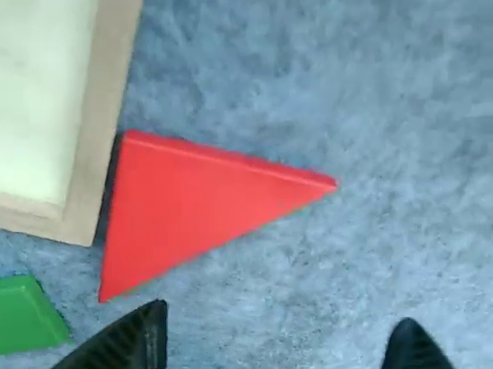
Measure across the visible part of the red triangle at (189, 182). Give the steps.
True size: about 4.1 cm
Opposite edges: (167, 137), (219, 245)
Size in pixels = sqrt((219 - 167)^2 + (245 - 137)^2) = 120 px
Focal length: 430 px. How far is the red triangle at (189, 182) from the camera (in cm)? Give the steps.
Depth = focal length * true size / size in pixels = 430 * 4.1 / 120 = 14.7 cm
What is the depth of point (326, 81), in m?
0.126
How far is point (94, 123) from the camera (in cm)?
12.5
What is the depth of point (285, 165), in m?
0.141
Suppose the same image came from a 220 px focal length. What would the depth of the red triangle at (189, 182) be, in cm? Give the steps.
Depth = focal length * true size / size in pixels = 220 * 4.1 / 120 = 7.5 cm
